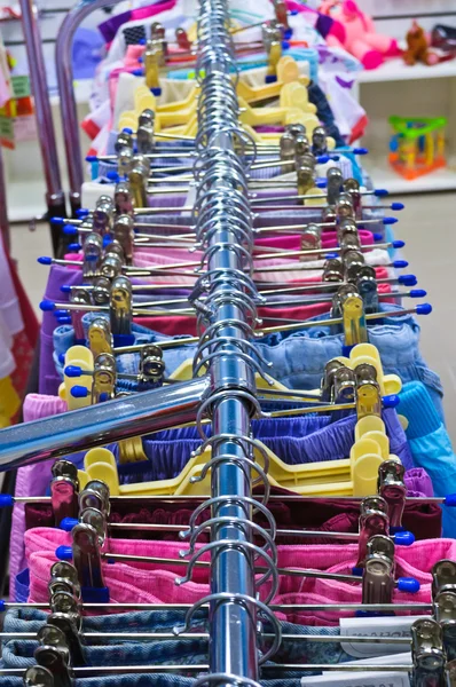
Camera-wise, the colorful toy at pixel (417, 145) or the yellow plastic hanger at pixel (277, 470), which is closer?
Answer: The yellow plastic hanger.
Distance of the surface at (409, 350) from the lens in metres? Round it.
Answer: 1.4 m.
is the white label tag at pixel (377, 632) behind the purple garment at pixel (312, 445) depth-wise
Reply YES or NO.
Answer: NO.
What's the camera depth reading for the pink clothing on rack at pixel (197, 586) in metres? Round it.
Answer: 1.1 m.
